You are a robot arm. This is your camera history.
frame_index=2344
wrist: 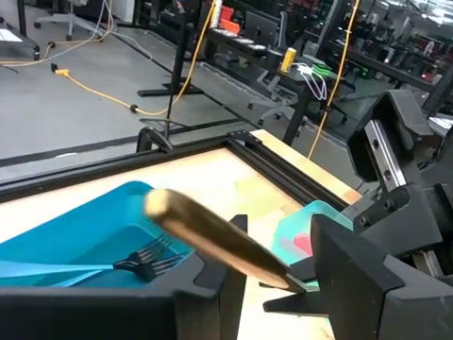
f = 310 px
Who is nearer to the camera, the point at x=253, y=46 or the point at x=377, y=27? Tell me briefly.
The point at x=253, y=46, it seems.
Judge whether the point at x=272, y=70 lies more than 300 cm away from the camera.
no
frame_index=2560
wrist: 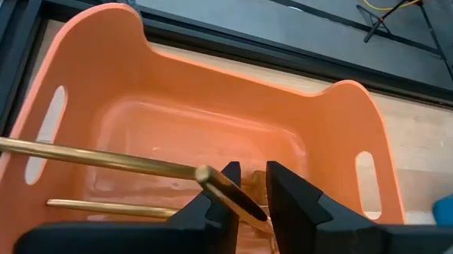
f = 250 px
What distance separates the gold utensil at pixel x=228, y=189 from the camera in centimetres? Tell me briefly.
7 cm or so.
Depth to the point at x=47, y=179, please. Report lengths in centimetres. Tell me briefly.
Maybe 12 cm.
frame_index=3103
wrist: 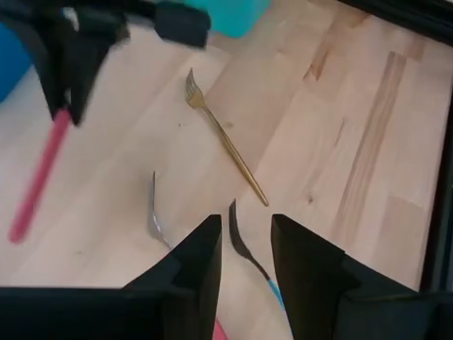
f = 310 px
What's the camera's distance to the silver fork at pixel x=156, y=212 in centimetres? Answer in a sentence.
The depth is 29 cm.
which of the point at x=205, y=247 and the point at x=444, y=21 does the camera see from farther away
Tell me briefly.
The point at x=444, y=21, I'd say.
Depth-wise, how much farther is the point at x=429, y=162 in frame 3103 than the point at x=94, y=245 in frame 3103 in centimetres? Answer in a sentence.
It's 9 cm farther away.
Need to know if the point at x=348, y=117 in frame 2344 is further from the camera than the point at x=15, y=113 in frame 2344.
yes
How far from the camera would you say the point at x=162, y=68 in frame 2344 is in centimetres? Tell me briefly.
About 373 cm from the camera.
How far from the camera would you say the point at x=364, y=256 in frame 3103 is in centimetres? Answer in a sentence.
The point at x=364, y=256 in frame 3103 sits about 30 cm away.
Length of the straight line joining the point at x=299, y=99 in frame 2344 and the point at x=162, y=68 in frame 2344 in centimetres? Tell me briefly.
roughly 218 cm
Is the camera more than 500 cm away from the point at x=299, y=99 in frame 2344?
no
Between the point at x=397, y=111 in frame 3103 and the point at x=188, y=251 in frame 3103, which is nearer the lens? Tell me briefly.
Looks like the point at x=188, y=251 in frame 3103.
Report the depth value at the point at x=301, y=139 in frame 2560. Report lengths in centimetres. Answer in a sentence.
That's 23 cm.
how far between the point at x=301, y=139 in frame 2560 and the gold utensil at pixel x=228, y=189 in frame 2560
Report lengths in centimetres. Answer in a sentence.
It comes to 18 cm.
